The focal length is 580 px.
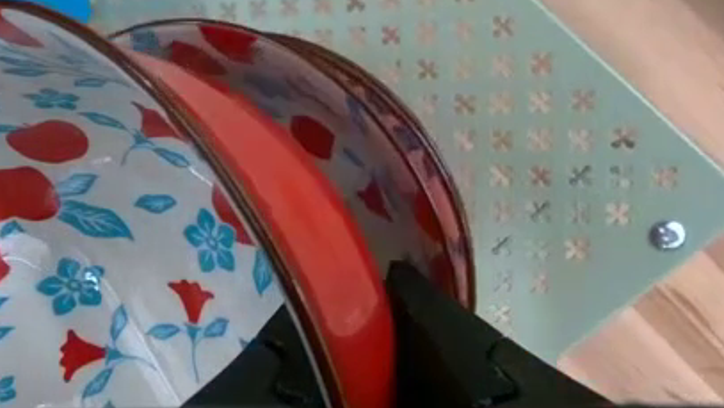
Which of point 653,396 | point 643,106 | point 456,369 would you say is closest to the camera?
point 456,369

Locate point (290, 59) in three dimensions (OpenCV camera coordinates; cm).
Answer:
(-1.5, -3.0, 11.9)

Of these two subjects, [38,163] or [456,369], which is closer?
[456,369]

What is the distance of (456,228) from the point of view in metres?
0.118

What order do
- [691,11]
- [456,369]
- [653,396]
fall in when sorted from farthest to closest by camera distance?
[653,396], [691,11], [456,369]

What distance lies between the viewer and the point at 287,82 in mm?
120

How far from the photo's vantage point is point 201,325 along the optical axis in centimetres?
14.2

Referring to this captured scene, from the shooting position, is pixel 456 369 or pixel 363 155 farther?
pixel 363 155

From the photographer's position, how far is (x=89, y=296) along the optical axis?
0.142 m

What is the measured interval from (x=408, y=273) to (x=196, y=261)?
0.200 ft

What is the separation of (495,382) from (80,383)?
0.386ft

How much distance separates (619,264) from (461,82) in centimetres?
7.3

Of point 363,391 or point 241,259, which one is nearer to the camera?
point 363,391

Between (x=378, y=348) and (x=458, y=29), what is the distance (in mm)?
127

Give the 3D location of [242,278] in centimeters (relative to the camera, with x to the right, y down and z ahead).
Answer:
(-2.8, 1.8, 13.6)

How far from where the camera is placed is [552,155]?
0.595 feet

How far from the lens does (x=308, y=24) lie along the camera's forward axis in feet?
0.625

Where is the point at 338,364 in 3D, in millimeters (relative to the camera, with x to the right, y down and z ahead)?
(-3, 19, 69)

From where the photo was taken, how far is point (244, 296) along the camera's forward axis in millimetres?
136

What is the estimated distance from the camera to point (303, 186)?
84 mm

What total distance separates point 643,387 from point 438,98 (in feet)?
0.743

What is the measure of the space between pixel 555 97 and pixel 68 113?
0.135 m

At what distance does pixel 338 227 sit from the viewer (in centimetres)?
8.4
